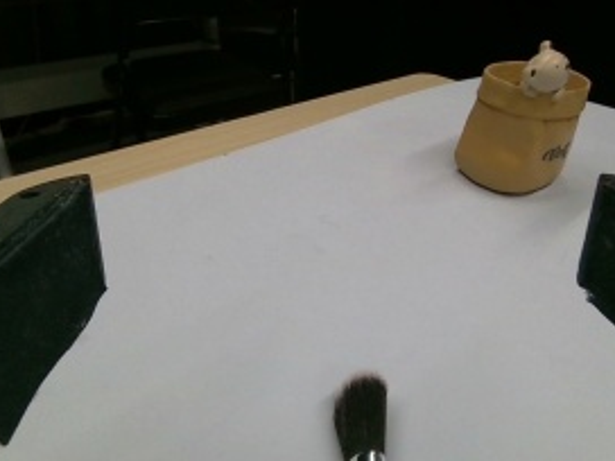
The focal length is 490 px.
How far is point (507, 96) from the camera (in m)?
0.331
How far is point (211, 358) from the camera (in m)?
0.222
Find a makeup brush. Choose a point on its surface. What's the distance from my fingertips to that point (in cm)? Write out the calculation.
Where the fingertips would meet: at (351, 198), depth ≈ 11.2 cm
Makeup brush: at (362, 398), depth ≈ 18.6 cm
Forward = object depth − fingertip depth = 18.6 − 11.2 = 7.4 cm
Right of the fingertips ≈ 1.1 cm
Down from the fingertips ≈ 7.7 cm
Straight-line distance = √(forward² + right² + down²) = √(7.4² + 1.1² + 7.7²) = 10.7 cm
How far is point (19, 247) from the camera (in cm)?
6.8
